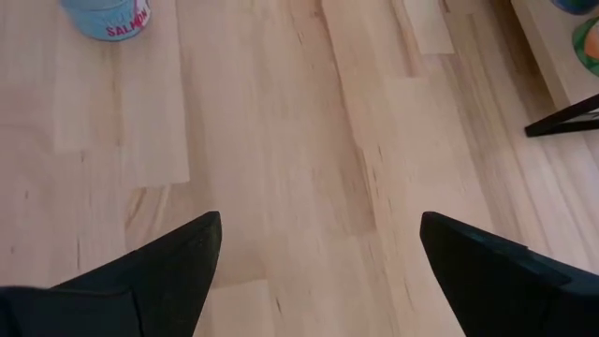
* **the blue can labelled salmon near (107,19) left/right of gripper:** left
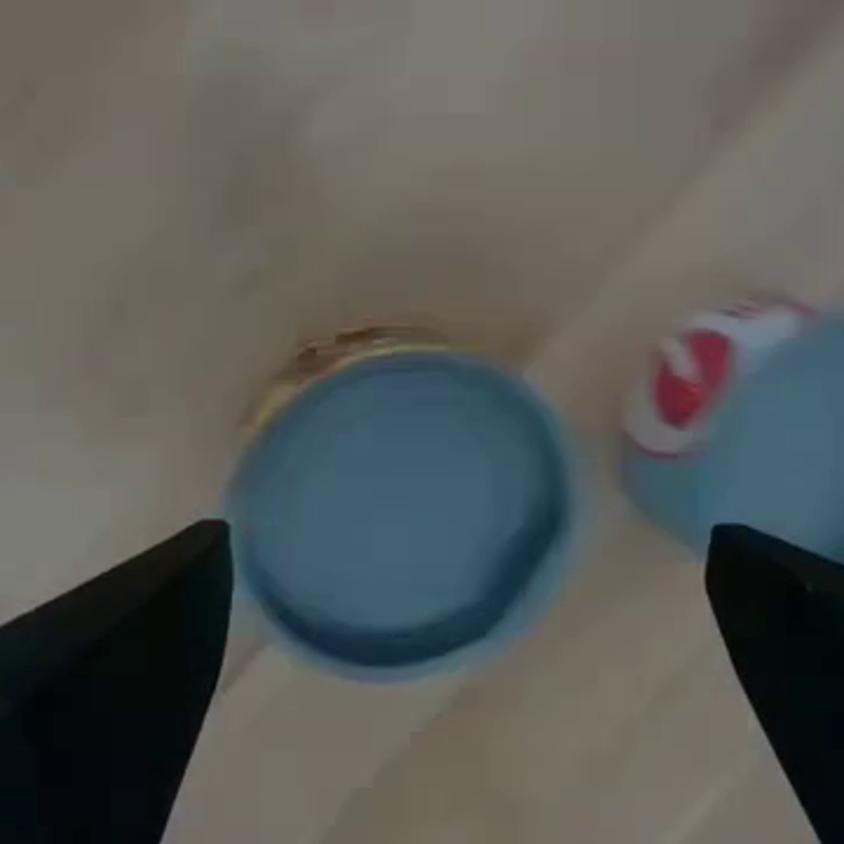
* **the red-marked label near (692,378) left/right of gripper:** right
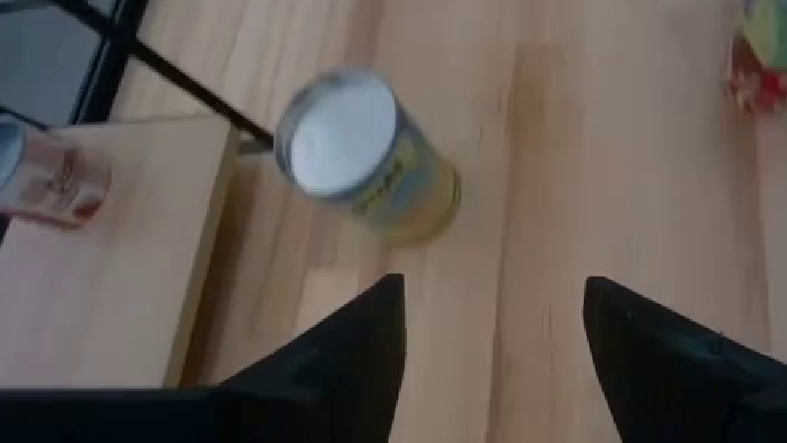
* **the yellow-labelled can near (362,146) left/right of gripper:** left
